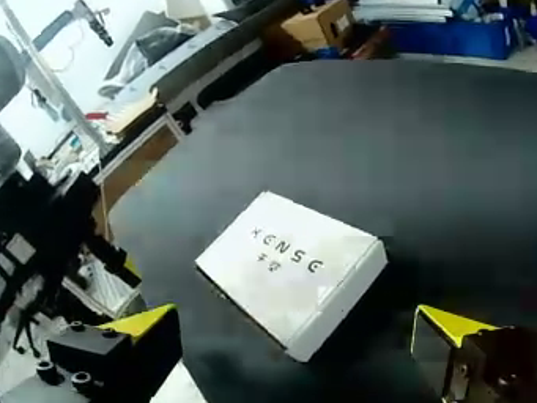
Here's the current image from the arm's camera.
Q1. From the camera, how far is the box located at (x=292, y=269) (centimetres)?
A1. 35.4 cm

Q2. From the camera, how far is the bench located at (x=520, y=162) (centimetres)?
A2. 35.9 cm

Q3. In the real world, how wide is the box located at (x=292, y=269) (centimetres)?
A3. 14.5 cm

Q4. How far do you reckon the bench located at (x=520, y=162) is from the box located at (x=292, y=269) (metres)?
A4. 0.323 m

